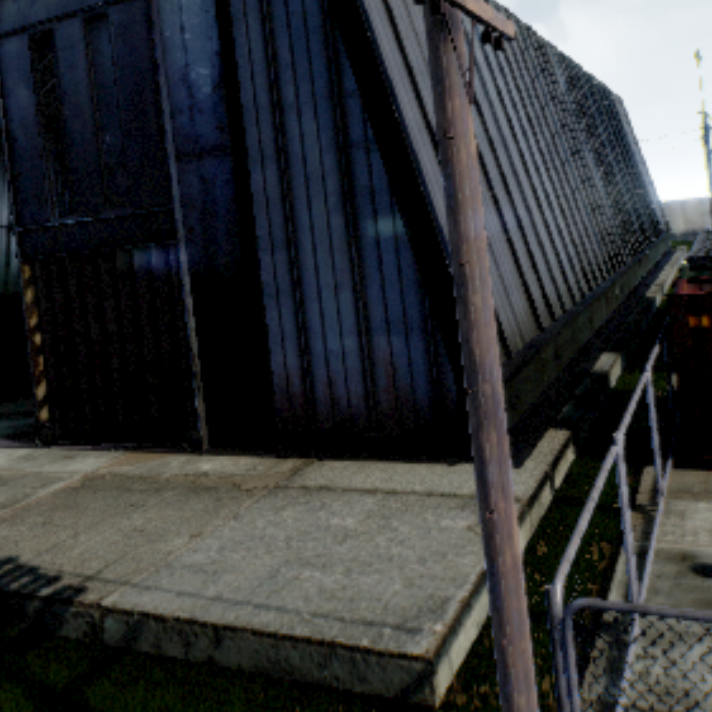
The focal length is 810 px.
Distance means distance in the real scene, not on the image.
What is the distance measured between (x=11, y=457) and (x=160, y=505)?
6.11m

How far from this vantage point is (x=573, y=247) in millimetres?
24226

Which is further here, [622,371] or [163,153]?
[622,371]

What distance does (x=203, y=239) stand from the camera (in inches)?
635

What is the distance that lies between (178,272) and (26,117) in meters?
5.32

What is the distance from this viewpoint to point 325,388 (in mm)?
15701

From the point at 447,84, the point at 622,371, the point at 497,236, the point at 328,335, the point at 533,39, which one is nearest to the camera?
the point at 447,84

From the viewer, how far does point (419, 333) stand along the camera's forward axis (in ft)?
48.3

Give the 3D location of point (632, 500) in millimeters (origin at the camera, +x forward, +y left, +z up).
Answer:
(14129, -4445, -2224)

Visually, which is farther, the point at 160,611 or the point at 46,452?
the point at 46,452

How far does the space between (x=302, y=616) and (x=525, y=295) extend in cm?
1016

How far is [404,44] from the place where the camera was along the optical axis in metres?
14.8

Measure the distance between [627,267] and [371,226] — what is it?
1916 centimetres

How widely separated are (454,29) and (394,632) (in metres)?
6.63

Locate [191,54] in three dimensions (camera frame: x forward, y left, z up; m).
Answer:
(15.41, 3.32, 6.10)

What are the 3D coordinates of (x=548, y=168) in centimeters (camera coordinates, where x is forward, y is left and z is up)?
(2401, -566, 568)

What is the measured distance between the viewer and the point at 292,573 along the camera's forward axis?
35.3 feet

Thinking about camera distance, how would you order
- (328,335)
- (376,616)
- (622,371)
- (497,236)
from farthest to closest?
(622,371), (497,236), (328,335), (376,616)

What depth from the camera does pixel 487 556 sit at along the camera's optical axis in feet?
16.4

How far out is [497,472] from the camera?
4870 millimetres

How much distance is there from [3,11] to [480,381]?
1695 centimetres

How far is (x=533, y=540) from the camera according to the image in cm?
1251
